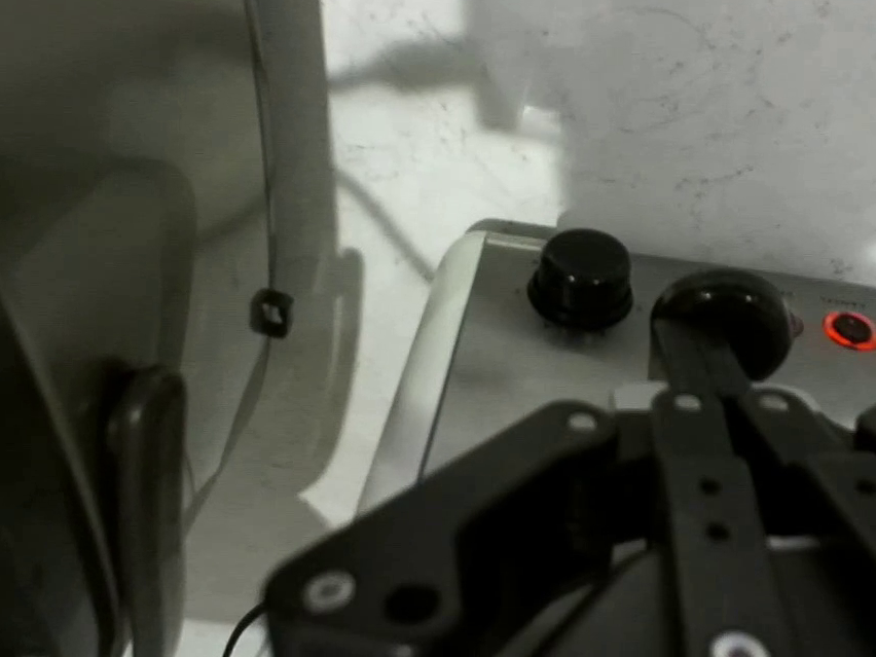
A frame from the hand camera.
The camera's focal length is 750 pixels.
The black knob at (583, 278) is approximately 28 millimetres in width.
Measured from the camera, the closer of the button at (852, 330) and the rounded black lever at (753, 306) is the rounded black lever.
